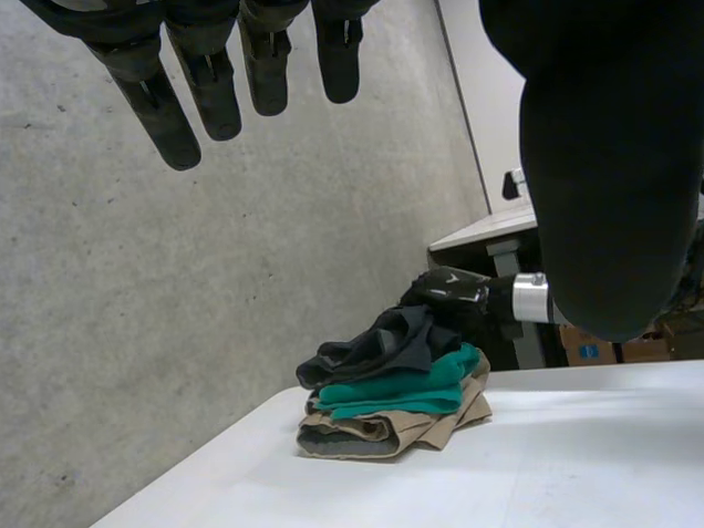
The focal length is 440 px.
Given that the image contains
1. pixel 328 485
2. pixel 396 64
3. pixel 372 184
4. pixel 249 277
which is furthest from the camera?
pixel 396 64

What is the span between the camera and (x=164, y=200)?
0.788m

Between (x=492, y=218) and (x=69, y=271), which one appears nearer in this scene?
(x=69, y=271)

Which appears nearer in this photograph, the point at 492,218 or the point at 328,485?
the point at 328,485

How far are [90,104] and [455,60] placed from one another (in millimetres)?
2261

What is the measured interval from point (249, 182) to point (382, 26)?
1.219 m

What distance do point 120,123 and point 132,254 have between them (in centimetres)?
23.0

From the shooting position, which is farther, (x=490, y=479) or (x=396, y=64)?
(x=396, y=64)

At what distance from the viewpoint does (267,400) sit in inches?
35.42

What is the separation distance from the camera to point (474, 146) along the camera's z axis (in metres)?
2.569

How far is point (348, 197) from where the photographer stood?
133.1cm

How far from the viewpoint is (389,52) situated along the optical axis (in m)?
1.821

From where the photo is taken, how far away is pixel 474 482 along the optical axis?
1.454 ft

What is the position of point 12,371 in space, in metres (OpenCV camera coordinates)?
(-0.435, 0.138, 0.553)

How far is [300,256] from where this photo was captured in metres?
1.087

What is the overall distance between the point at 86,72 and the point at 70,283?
35.5cm

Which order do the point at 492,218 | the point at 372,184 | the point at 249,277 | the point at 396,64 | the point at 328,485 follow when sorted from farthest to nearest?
the point at 492,218 > the point at 396,64 > the point at 372,184 > the point at 249,277 > the point at 328,485

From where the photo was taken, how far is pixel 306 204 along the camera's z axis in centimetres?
114.6

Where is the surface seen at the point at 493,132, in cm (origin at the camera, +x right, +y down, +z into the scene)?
(80.5, -75.2, 247.4)

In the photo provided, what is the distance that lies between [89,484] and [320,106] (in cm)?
107.8

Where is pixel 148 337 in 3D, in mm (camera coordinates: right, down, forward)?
(-335, 121, 714)

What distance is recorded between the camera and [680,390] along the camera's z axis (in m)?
0.504

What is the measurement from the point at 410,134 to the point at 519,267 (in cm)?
71.8
